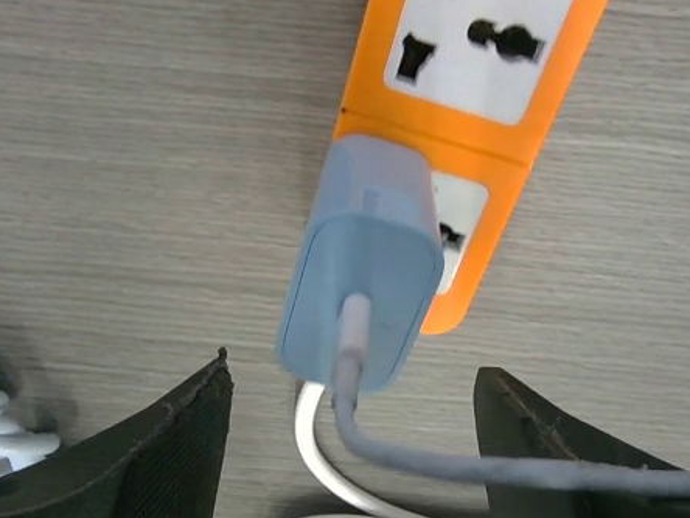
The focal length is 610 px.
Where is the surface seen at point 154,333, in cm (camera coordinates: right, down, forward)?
(-6.8, 2.7, 21.9)

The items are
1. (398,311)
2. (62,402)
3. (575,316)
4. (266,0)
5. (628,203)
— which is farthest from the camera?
(62,402)

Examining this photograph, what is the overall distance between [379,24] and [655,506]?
0.11 metres

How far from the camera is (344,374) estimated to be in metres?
0.11

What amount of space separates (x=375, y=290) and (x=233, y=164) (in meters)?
0.09

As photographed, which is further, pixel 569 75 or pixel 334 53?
pixel 334 53

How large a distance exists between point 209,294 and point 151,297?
0.02 meters

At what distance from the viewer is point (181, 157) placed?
0.608 ft

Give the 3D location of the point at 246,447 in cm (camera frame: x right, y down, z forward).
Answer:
(-4.0, 7.6, 24.5)

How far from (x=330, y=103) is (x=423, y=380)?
10.6 centimetres

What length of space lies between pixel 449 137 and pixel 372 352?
0.182ft

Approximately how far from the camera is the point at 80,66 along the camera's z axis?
0.571 ft

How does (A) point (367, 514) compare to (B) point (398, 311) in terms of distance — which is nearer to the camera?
(B) point (398, 311)

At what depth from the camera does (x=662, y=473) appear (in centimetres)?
7.7

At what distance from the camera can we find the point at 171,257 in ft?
0.67

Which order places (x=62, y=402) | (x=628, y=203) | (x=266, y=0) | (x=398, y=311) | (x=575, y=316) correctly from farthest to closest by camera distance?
(x=62, y=402), (x=575, y=316), (x=628, y=203), (x=266, y=0), (x=398, y=311)

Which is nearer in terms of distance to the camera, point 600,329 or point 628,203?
point 628,203

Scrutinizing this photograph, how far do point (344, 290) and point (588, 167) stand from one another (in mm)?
99

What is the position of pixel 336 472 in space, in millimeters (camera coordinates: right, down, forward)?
(-3, 88, 246)

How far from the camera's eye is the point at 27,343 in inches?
8.83

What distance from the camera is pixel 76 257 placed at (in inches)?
8.06

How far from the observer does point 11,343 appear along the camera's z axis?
0.737 ft

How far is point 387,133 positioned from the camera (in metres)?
0.15
